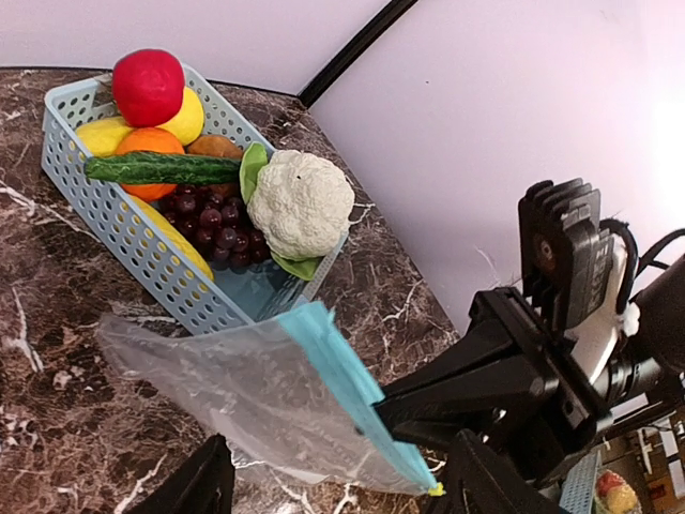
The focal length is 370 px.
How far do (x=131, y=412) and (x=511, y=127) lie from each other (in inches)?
28.23

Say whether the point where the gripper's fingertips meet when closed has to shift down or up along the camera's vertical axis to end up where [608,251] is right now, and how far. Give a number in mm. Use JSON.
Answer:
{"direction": "up", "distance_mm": 57}

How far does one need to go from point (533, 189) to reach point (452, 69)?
2.118 feet

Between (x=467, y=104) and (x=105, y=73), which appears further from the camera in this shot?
(x=467, y=104)

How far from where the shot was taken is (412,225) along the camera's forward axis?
0.761 m

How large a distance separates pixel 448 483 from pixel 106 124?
14.58 inches

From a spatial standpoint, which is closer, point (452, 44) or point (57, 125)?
point (57, 125)

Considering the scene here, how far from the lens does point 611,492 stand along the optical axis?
57.1 centimetres

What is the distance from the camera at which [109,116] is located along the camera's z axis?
1.052ft

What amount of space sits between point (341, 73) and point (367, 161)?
21.8 centimetres

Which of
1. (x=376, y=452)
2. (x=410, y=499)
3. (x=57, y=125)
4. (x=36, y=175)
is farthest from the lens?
(x=410, y=499)

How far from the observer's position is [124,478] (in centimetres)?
20.5

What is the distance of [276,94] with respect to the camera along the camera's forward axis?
2.286 feet

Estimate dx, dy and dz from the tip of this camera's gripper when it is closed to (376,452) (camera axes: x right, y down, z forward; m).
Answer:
(0.019, 0.042, 0.072)

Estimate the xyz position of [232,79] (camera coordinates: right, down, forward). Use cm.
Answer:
(-19.0, -33.9, 62.3)

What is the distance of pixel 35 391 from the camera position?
19.1 cm

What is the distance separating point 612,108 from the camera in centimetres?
49.1

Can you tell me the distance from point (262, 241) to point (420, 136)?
0.487 metres

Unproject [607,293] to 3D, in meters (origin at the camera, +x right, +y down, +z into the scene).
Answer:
(0.108, 0.014, 0.116)

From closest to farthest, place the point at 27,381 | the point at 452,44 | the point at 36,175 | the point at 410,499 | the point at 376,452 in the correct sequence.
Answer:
the point at 376,452 < the point at 27,381 < the point at 36,175 < the point at 410,499 < the point at 452,44

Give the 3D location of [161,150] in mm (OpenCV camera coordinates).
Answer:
(-153, -96, 294)

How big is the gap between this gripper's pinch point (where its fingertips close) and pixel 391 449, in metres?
0.080

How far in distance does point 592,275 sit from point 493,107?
62.6 centimetres

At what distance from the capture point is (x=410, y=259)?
0.700 metres

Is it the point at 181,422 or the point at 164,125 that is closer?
the point at 181,422

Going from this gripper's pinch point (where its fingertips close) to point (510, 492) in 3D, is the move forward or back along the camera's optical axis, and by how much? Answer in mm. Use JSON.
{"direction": "back", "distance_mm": 34}

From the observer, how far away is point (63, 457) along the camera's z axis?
182 millimetres
